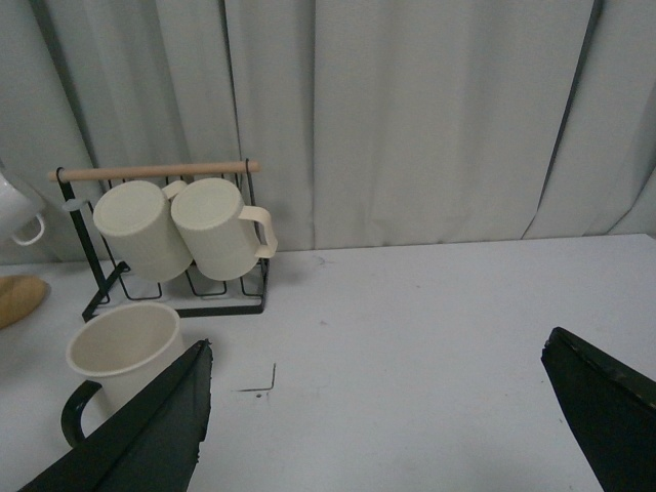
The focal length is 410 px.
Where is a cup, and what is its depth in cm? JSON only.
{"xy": [212, 219], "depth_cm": 42.0}
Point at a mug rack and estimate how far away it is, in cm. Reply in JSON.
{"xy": [217, 304], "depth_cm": 53.3}
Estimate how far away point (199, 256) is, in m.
0.46
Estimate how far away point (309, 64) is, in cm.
48.1
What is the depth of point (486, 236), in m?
0.65
